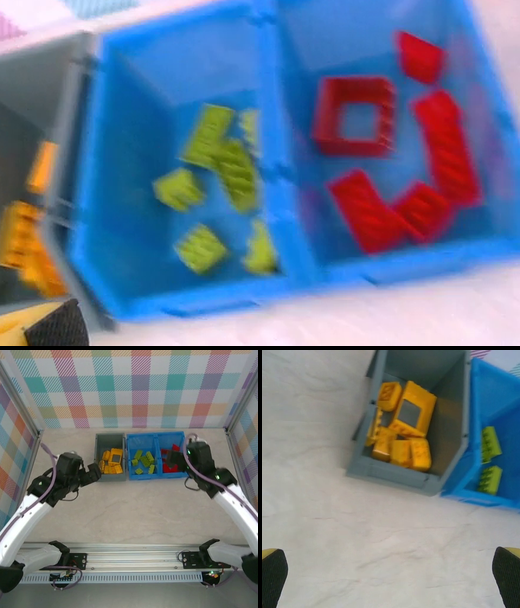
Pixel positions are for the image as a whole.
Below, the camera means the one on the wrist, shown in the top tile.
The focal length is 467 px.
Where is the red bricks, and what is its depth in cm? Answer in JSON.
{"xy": [367, 214], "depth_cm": 36.4}
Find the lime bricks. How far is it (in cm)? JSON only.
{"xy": [240, 177], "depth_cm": 41.7}
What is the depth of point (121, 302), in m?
0.34
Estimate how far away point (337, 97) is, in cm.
42.8
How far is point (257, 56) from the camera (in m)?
0.35
